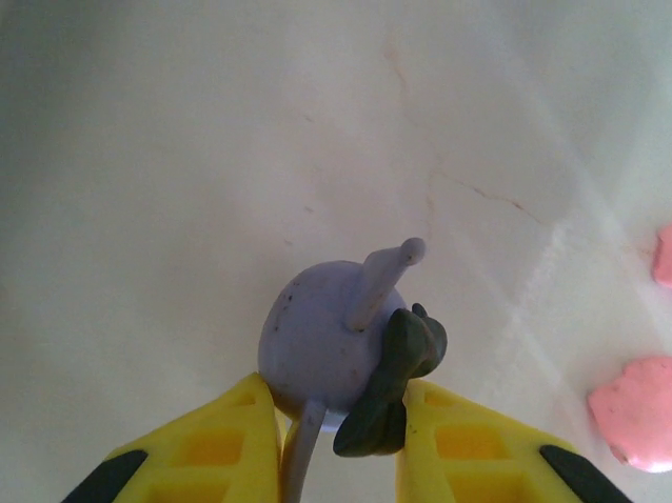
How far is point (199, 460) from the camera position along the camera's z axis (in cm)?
6.2

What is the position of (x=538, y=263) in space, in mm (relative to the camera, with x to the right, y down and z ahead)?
(78, 5, 158)

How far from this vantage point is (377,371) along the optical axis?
0.080 metres

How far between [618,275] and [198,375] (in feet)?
0.537

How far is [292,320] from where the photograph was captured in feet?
0.267

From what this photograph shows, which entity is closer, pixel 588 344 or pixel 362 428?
pixel 362 428

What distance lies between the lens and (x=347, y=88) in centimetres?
15.5

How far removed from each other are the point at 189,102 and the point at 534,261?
0.142 metres

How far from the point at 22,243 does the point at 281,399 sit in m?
0.121

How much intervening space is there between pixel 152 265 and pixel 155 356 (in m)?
0.032

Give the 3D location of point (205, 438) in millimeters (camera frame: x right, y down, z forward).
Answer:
(-21, 30, 67)

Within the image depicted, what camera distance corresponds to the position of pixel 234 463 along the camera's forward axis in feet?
0.206

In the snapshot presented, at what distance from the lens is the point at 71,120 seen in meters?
0.146

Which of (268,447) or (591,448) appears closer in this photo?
(268,447)

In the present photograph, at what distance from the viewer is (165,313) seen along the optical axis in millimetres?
146

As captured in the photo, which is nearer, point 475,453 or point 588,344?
point 475,453

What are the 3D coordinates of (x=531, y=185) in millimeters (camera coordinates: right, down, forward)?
(75, -25, 159)

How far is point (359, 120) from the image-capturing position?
155 mm

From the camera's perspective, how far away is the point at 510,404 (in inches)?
6.09

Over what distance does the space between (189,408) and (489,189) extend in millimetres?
136

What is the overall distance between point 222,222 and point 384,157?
0.064 m
